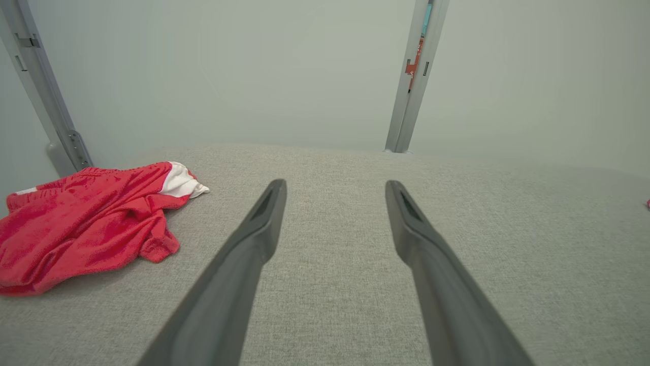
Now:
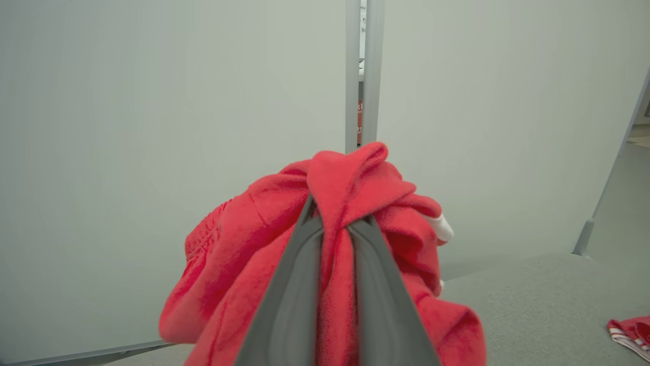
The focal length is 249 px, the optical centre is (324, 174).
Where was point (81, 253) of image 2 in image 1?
[160, 87]
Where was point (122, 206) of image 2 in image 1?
[197, 44]
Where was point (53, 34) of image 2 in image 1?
out of view
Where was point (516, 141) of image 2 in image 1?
[588, 43]
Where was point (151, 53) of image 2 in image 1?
out of view
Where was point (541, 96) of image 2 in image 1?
out of view
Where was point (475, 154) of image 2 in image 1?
[539, 49]
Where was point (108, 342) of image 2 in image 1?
hidden
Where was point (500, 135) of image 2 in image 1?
[572, 32]
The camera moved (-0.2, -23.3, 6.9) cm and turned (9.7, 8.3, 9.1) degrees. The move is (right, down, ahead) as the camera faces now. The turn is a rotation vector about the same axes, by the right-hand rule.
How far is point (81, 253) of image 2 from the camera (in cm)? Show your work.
Same point in image 1: (160, 87)
Lens distortion: too large to triangulate
Depth ~ 55.4 cm
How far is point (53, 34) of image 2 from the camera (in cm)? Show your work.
Same point in image 1: out of view, so can't triangulate
Depth ~ 40.7 cm
